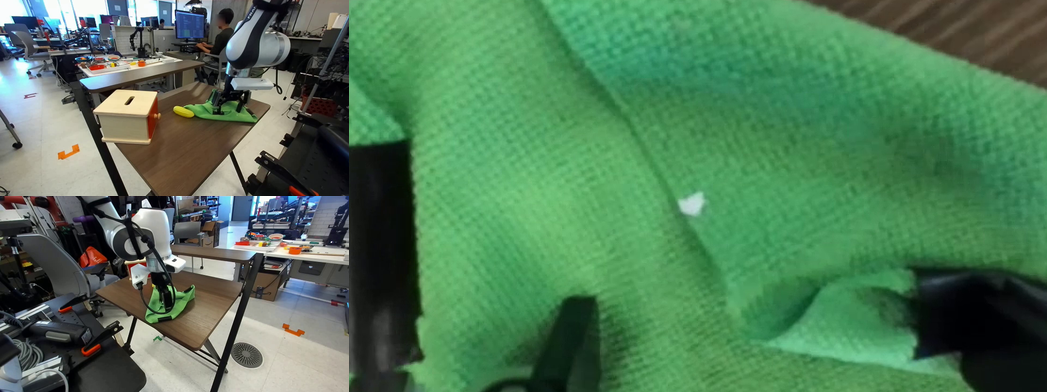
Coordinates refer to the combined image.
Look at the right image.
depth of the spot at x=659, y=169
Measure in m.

0.137

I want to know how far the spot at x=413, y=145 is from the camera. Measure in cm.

13.2

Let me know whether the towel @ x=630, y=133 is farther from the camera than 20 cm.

No.

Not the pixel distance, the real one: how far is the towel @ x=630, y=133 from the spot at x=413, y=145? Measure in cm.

4.2

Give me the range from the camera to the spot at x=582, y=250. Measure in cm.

14.2

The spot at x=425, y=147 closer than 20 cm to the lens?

Yes.

